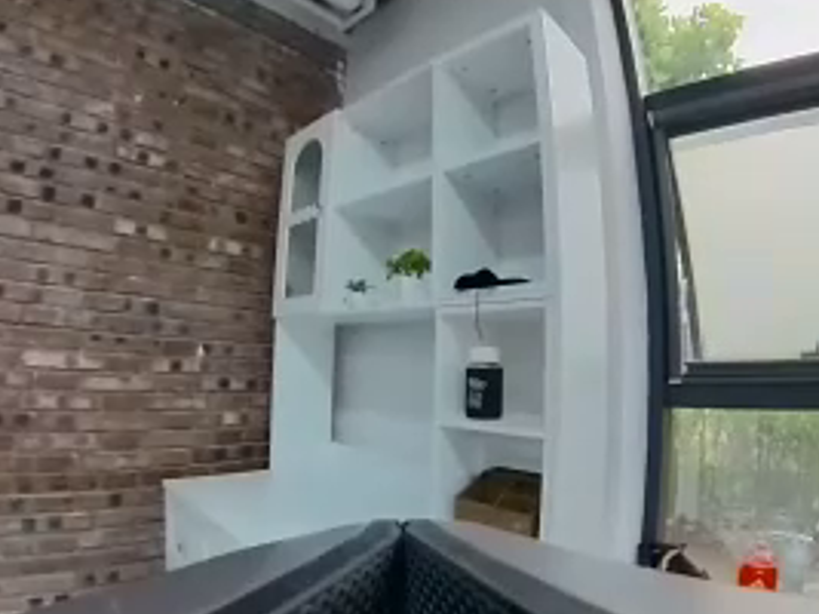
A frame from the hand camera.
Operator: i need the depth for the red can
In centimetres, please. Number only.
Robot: 89.0
